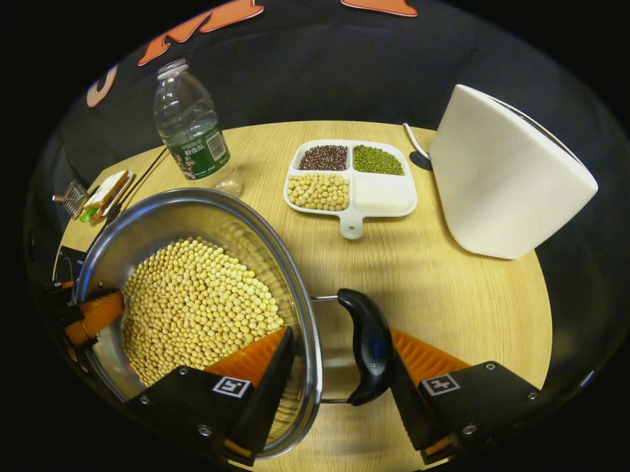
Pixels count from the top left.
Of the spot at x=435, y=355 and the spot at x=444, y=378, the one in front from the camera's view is the spot at x=444, y=378.
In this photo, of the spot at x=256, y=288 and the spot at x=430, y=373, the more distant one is the spot at x=256, y=288.
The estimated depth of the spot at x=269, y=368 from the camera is 3.0 inches.
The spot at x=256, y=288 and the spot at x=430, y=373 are 6.5 inches apart.
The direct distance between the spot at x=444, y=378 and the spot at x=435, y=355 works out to 1.1 inches.
